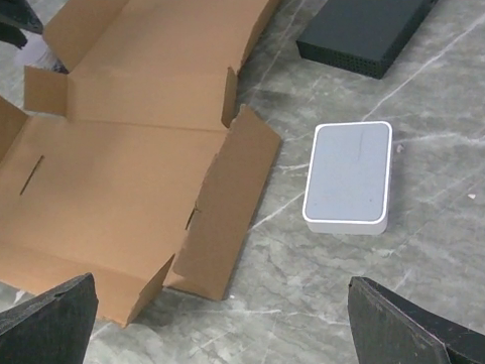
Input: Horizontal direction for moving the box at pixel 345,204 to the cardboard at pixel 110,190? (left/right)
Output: left
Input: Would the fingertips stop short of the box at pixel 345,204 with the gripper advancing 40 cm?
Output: no
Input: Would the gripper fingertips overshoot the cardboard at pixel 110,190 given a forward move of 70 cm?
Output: yes
